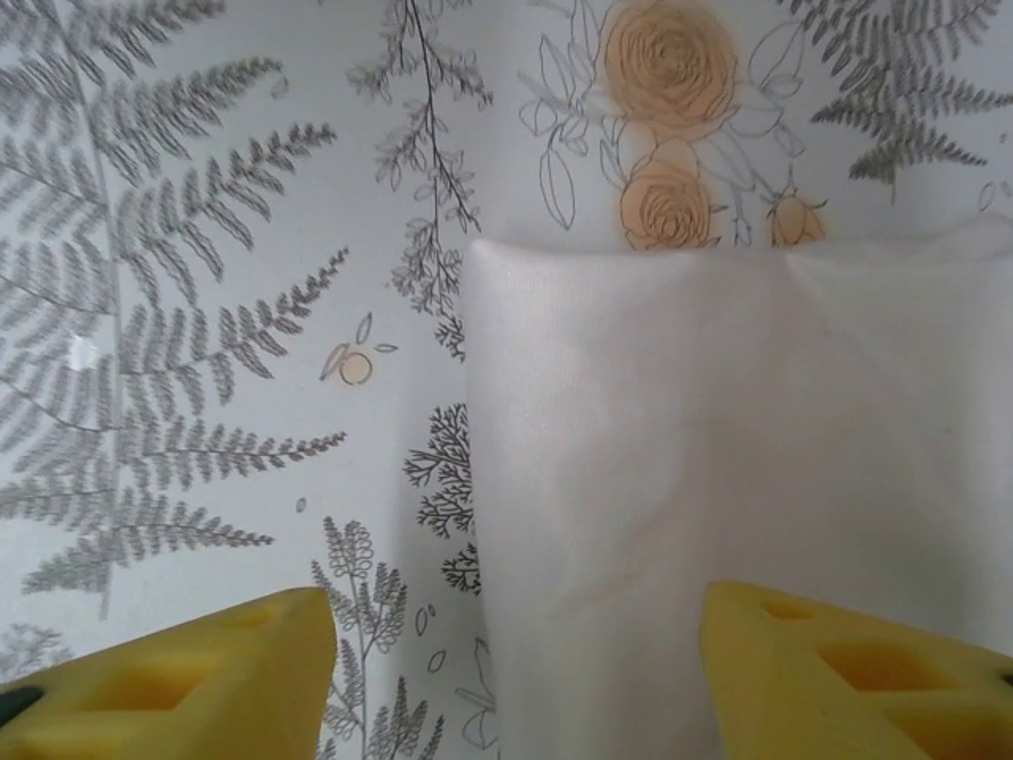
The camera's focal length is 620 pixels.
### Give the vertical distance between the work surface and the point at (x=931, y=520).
Its height is 30 mm.

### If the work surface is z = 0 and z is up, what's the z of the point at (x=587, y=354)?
Its height is 35 mm.

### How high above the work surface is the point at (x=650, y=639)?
Its height is 37 mm.

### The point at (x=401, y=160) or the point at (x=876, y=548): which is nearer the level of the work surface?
It's the point at (x=401, y=160).

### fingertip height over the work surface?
I'd estimate 57 mm.

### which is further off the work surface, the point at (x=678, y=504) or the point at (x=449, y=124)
It's the point at (x=678, y=504).

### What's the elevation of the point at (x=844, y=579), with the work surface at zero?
Its height is 30 mm.

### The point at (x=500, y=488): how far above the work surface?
Its height is 27 mm.

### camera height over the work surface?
It's 149 mm up.

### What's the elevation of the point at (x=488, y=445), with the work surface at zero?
Its height is 24 mm.

